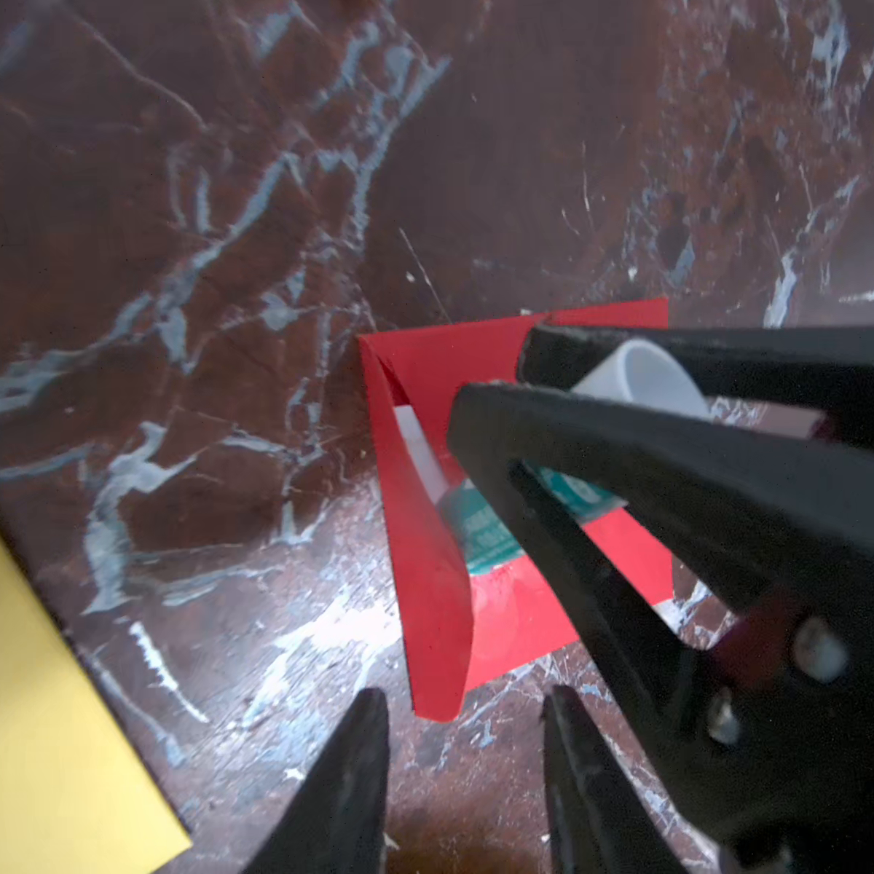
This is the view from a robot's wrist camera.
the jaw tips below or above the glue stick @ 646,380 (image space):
Below.
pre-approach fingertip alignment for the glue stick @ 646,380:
3 centimeters right, 6 centimeters up.
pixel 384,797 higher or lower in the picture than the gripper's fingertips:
Lower.
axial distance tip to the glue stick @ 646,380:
2 centimeters.
